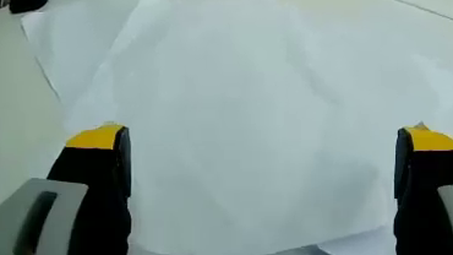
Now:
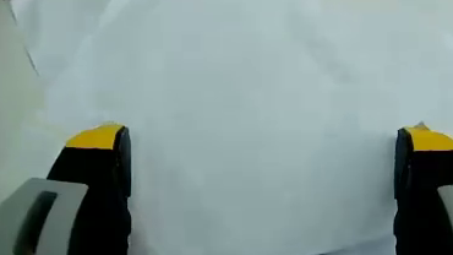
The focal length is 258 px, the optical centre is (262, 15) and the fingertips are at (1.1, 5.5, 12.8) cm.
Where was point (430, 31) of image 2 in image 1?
[415, 60]
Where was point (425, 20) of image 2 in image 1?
[411, 49]
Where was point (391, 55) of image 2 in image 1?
[377, 83]
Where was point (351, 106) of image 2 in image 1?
[339, 126]
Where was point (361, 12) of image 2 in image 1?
[352, 43]
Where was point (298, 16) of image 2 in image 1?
[292, 41]
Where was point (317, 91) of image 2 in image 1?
[311, 114]
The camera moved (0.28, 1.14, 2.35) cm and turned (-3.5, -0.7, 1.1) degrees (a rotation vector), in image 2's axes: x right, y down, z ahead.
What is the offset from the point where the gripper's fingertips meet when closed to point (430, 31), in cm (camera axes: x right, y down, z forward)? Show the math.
Match in image 1: (415, 60)
Lens distortion: too large to triangulate
Depth by eye ≈ 19.8 cm
Right of the camera ≈ 15.2 cm
Down from the camera ≈ 1.4 cm
Offset = (right, down, depth) - fingertips = (15.2, 1.4, 19.8) - (1.1, 5.5, 12.8) = (14.1, -4.1, 7.0) cm
Would closing now pinch that exact spot? no
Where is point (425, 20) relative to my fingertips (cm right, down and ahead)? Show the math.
Match in image 1: (411, 49)
Lens distortion: too large to triangulate
Depth by eye ≈ 21.3 cm
Right of the camera ≈ 15.7 cm
Down from the camera ≈ 0.5 cm
Offset = (right, down, depth) - fingertips = (15.7, 0.5, 21.3) - (1.1, 5.5, 12.8) = (14.6, -5.0, 8.5) cm
Would closing now pinch that exact spot? no
